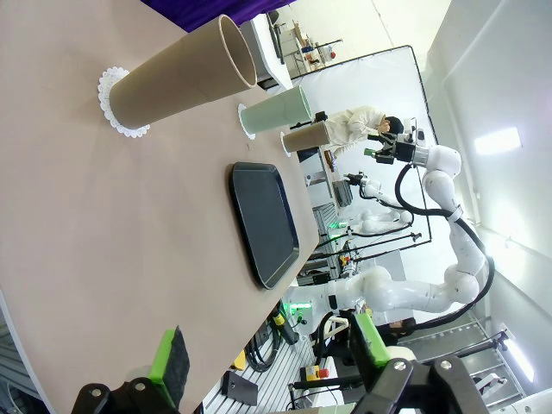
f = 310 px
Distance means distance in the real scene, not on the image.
Prompt: Let me check the distance from the point at (71, 370) to the point at (530, 310). Tell me briefly.
Response: It comes to 3932mm.

Prompt: depth from camera for the point at (139, 21)
Tell me briefly.
Response: Around 383mm.

Prompt: What depth does the camera see the point at (329, 208) at? Tell me briefly.
Response: Approximately 2801mm.

Prompt: Give me the range from the camera to the point at (3, 279). Tell me briefly.
Response: Somewhere near 158mm.

Prompt: Guess how far the point at (94, 40) is from the lens. Tell me briefly.
Response: Around 288mm.

Prompt: Compared with the point at (530, 310), is the point at (469, 199) closer to the camera? True or false?
Response: False.

